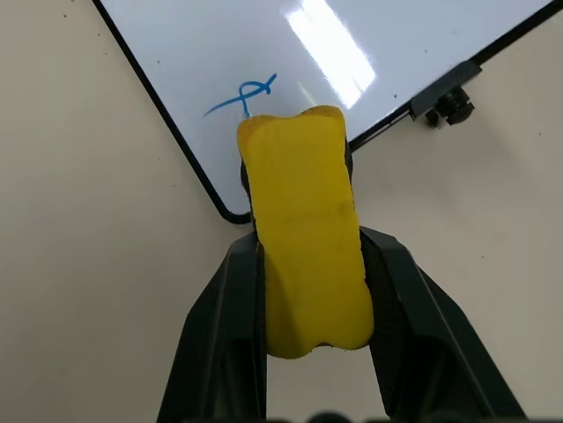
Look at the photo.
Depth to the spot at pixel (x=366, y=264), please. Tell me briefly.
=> 3.3in, roughly.
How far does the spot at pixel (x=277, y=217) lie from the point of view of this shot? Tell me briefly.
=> Somewhere near 3.4in.
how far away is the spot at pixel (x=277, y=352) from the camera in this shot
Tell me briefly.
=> Roughly 3.2in.
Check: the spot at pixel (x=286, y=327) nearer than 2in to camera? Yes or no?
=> No
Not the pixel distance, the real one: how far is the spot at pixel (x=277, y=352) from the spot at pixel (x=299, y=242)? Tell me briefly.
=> About 1.0in apart.
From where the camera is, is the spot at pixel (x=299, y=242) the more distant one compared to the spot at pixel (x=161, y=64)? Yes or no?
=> No
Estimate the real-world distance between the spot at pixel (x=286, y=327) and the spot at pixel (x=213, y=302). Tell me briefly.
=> Looks like 0.8in.
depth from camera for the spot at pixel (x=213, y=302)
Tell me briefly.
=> That's 2.6in.
